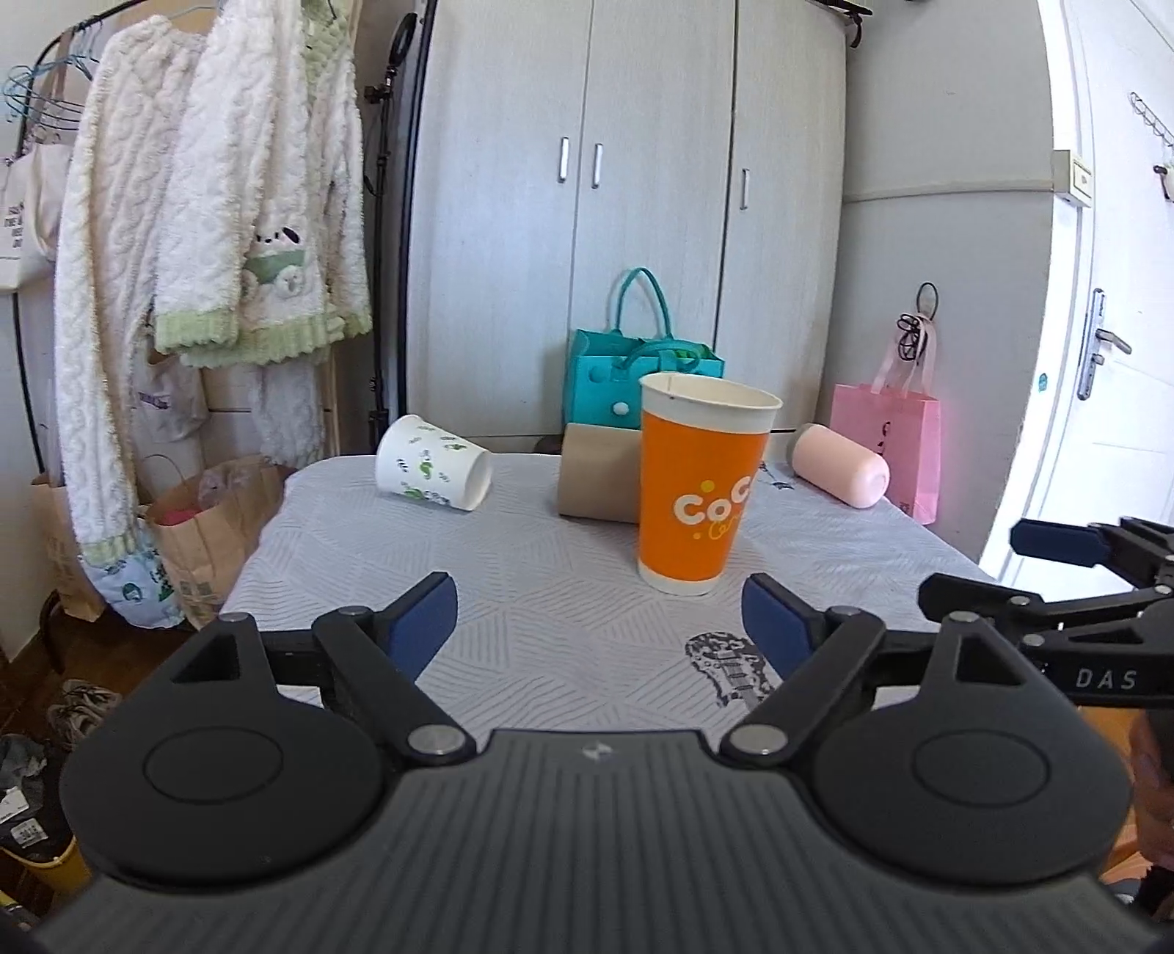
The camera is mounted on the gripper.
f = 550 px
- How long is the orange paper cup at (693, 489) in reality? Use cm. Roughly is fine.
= 15
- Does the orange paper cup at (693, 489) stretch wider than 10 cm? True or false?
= False.
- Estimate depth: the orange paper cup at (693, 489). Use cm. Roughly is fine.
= 33
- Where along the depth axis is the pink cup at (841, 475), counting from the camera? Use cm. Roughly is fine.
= 52
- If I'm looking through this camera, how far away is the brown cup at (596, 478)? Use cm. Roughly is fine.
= 42
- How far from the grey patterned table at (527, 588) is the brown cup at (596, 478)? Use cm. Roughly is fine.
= 11
